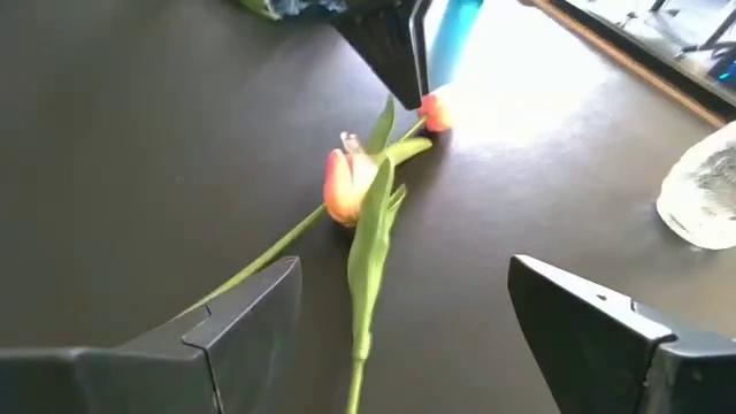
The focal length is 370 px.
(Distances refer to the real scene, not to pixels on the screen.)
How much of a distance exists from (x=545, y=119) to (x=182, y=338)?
14.85 inches

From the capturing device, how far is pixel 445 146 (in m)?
0.31

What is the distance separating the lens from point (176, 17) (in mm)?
377

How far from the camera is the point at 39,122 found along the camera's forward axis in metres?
0.26

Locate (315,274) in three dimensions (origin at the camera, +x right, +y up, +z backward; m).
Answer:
(-0.035, -0.039, -0.218)

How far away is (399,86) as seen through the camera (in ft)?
0.81

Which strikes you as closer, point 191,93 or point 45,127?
point 45,127

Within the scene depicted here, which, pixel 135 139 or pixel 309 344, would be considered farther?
pixel 135 139

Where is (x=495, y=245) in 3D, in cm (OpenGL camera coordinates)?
(8.0, -2.5, -25.3)

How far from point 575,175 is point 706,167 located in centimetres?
8.4

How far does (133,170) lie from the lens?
0.803 feet

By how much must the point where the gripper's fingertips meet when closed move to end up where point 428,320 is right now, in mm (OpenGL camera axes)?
(19, -44, -101)

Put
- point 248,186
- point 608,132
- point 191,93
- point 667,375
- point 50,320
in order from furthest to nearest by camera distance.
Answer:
point 608,132, point 191,93, point 248,186, point 50,320, point 667,375

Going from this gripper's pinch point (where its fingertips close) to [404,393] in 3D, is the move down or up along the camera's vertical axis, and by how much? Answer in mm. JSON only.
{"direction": "down", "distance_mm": 73}

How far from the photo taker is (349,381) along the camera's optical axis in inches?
7.23

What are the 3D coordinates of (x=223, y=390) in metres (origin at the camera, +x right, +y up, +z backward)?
(-0.026, -0.031, -0.064)

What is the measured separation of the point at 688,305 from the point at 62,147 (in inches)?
16.82

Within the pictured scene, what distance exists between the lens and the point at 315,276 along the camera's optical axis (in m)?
0.22

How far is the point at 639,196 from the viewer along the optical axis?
31.1 centimetres

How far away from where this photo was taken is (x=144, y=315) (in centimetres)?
18.8

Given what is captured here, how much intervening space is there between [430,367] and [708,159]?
9.38 inches

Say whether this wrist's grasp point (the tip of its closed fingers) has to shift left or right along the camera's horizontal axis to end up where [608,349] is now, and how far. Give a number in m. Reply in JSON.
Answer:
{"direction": "right", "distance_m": 0.032}

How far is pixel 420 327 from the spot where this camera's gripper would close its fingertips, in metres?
0.11

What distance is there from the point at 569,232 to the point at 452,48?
25.8 cm

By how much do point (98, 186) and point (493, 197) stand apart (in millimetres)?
266

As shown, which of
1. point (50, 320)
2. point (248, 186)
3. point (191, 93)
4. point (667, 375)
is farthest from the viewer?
point (191, 93)

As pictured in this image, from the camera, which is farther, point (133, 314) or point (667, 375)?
point (133, 314)
